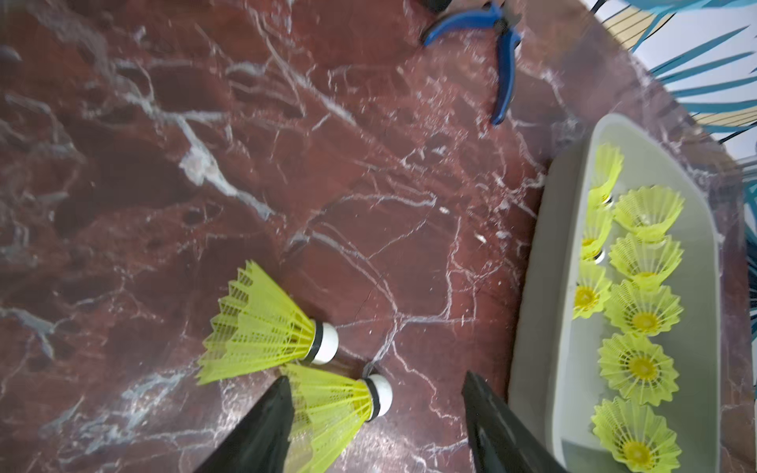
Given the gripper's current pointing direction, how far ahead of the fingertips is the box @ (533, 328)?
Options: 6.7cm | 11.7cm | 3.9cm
11.7cm
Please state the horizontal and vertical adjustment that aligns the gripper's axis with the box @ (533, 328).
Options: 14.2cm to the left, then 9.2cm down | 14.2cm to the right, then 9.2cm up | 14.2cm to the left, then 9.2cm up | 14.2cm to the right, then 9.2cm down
14.2cm to the right, then 9.2cm down
